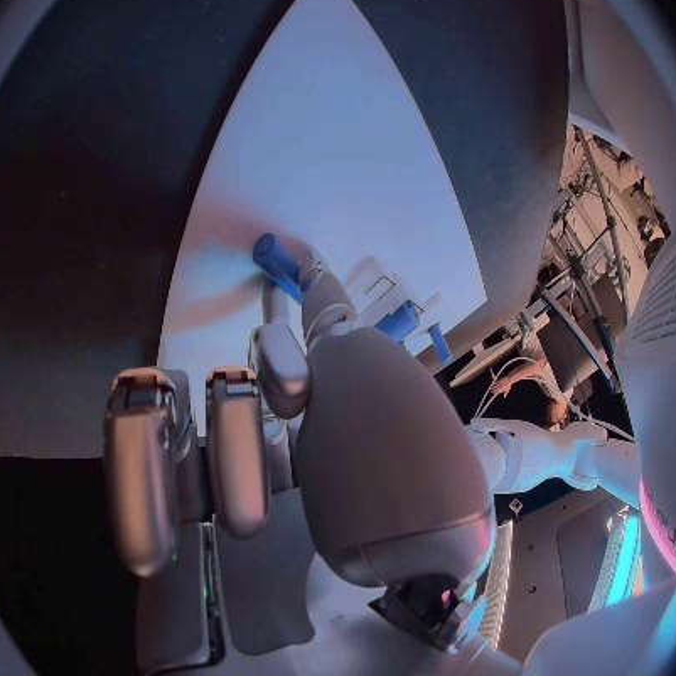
What depth does the camera see the small blue peg seen at (277, 258) at? I need it in centimeters.

10.7 cm

Could you estimate how far the board seen at (334, 184) is from the camera? I need it in centimeters.

9.9 cm

Compute the depth of the surface at (184, 319) in camera coordinates. I need it in centimeters.

12.0 cm

